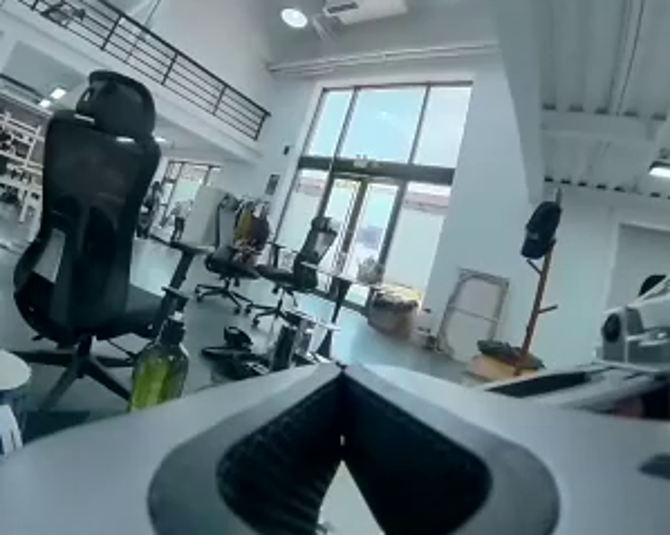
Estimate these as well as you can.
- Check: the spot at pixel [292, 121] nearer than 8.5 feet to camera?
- No
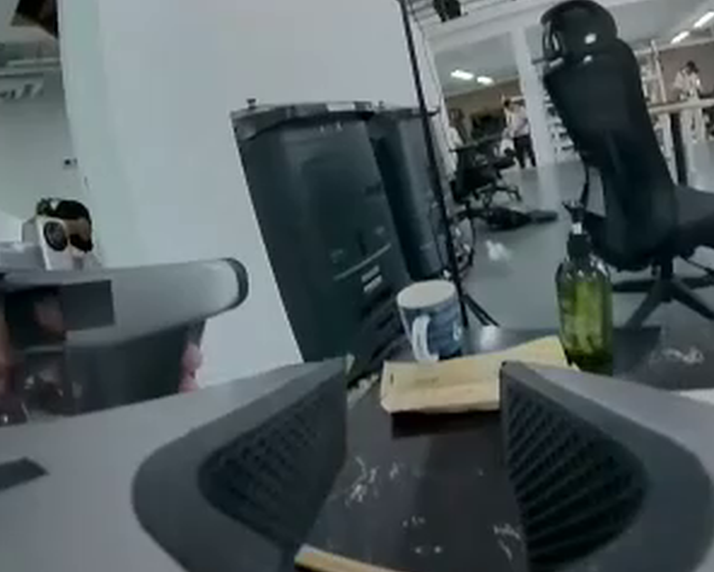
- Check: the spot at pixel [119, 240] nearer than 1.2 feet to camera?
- No
